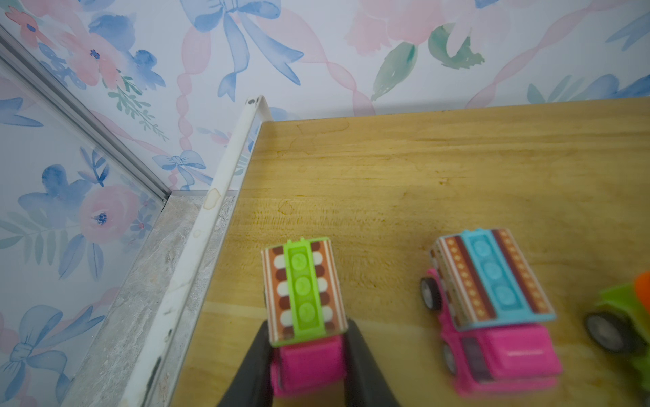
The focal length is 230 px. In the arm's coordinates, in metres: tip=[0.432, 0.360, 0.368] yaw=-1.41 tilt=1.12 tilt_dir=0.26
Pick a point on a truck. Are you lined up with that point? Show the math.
Truck: pixel (302, 289)
Where the gripper would land if lowered vertically: (304, 333)
Error right in the picture ≈ 0.004 m
Error up in the picture ≈ 0.007 m
Picture right, in the arm's axes = (cos(yaw), sin(yaw)) = (cos(-1.41), sin(-1.41)) = (0.160, -0.987)
Picture up, in the arm's axes = (-sin(yaw), cos(yaw)) = (0.987, 0.160)
Move = error right · picture right + error up · picture up = 0.004 · (0.160, -0.987) + 0.007 · (0.987, 0.160) = (0.008, -0.003) m
New position = tip + move = (0.432, 0.360) + (0.008, -0.003) = (0.440, 0.357) m
Distance to move = √(0.008² + (-0.003)²) = 0.009 m
Lined up (within 0.02 m)? 0.009 < 0.02, so yes
